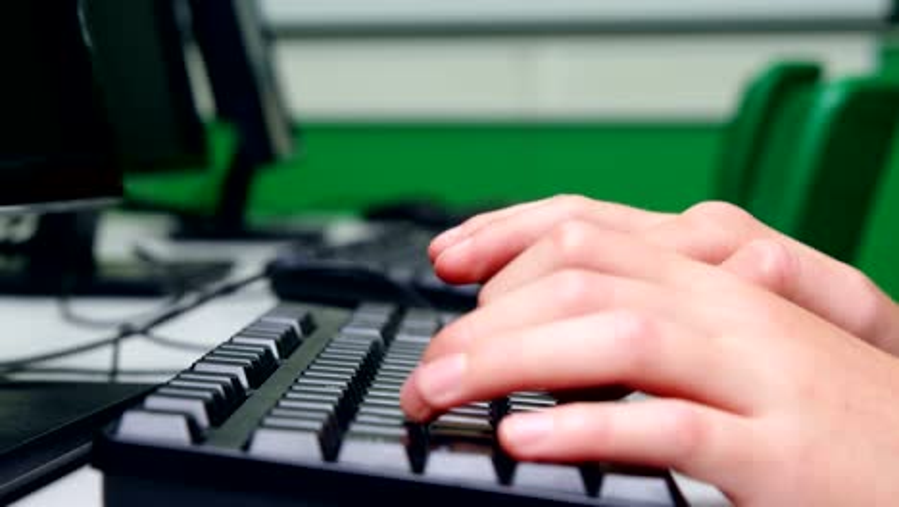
How far is the keyboard key at (158, 427) from where the picture was taken? 13.5 inches.
please estimate depth for the point at (871, 411) 14.0 inches.
How far apart, point to point, are the keyboard key at (158, 427) and the point at (792, 281)? 6.3 inches.
Please tell me the depth of the point at (792, 281) as seen from the camera. 15.4 inches.
